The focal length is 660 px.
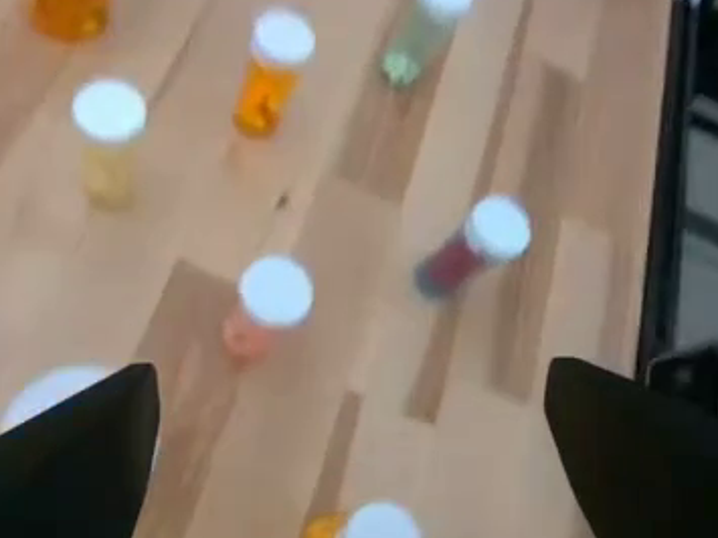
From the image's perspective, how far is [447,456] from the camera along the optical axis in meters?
0.299

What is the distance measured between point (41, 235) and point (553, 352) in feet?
0.818

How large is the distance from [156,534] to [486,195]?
0.234 metres

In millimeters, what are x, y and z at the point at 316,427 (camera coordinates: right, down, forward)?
(-19, 69, 282)

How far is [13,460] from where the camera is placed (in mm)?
67

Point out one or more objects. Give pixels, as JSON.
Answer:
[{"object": "white cap", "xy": [51, 387]}]

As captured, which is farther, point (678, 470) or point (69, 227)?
point (69, 227)

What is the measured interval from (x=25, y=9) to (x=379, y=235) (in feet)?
0.673

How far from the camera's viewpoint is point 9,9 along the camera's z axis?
0.299 meters

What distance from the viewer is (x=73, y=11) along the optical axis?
289 millimetres

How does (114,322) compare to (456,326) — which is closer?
(114,322)

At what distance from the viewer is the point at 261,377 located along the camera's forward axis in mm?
281

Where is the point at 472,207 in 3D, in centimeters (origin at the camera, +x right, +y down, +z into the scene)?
(5.8, -3.2, 35.4)

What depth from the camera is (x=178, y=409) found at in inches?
10.37

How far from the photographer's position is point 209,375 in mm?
272

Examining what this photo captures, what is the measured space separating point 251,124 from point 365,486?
6.92 inches

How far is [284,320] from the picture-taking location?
8.95 inches

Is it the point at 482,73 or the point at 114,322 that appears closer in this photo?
the point at 114,322
